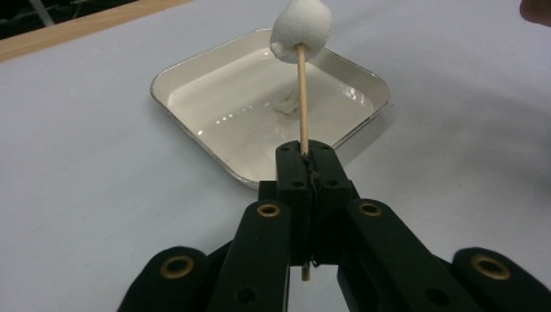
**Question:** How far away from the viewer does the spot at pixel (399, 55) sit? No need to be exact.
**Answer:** 11 inches or so.

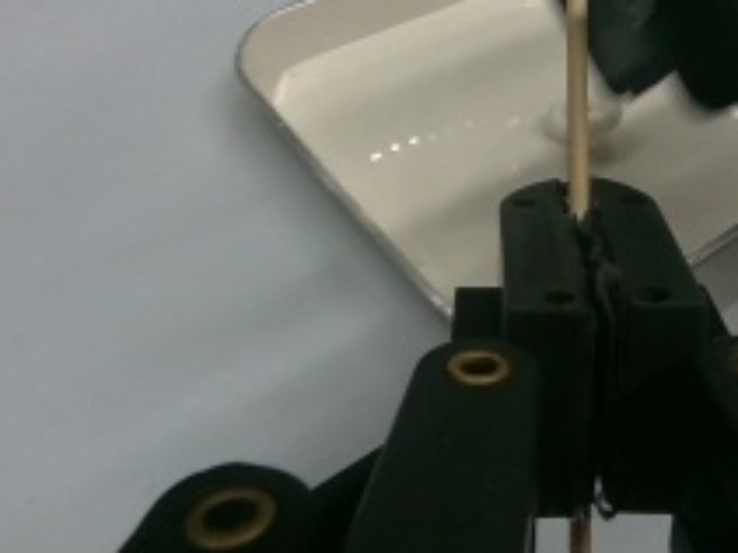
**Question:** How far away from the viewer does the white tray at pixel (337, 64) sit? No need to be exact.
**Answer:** 10 inches or so.

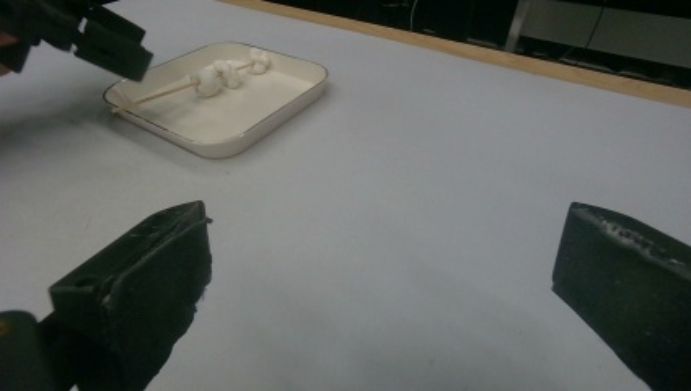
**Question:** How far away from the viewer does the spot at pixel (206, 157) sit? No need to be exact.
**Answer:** 10 inches or so.

